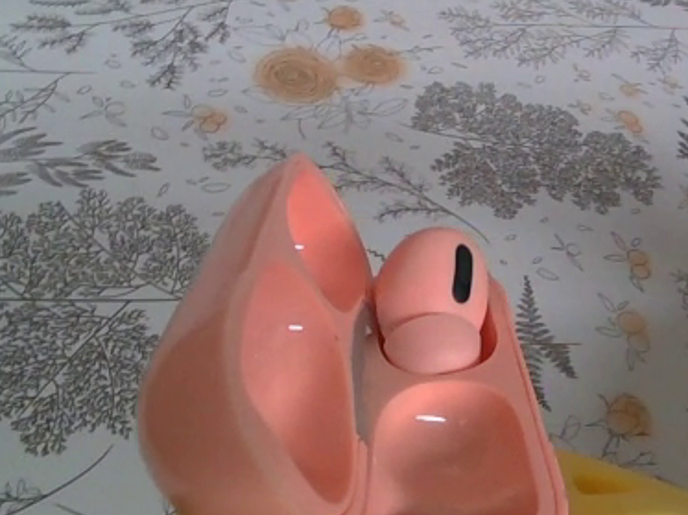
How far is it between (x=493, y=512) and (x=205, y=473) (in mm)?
30

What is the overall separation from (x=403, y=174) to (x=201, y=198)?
9.0 cm

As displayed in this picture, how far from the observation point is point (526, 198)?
1.096ft

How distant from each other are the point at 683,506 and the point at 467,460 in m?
0.022

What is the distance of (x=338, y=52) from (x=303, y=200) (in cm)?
30.2

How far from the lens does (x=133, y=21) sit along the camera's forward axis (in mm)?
369

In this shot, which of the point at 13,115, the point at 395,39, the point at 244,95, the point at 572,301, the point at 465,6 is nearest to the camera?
the point at 572,301

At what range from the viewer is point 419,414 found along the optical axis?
0.078 meters

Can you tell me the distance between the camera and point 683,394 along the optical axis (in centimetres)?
28.3

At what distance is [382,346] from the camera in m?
0.089

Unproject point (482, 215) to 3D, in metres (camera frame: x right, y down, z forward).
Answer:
(0.064, -0.020, 0.325)

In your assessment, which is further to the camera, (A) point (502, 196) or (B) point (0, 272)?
(A) point (502, 196)

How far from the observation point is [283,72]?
1.186 ft

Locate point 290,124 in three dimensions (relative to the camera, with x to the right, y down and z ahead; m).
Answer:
(-0.024, -0.063, 0.342)

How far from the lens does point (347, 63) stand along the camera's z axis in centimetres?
37.1

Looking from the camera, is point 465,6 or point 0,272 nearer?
point 0,272

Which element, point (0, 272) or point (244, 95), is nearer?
point (0, 272)

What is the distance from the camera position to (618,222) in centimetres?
33.3

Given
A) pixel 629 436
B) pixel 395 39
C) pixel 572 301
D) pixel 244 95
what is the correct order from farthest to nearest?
pixel 395 39 → pixel 244 95 → pixel 572 301 → pixel 629 436

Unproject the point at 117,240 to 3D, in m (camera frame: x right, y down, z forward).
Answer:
(-0.088, -0.007, 0.295)

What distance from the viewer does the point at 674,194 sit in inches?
13.68

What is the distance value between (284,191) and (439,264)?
0.83 inches

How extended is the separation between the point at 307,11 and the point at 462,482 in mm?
356
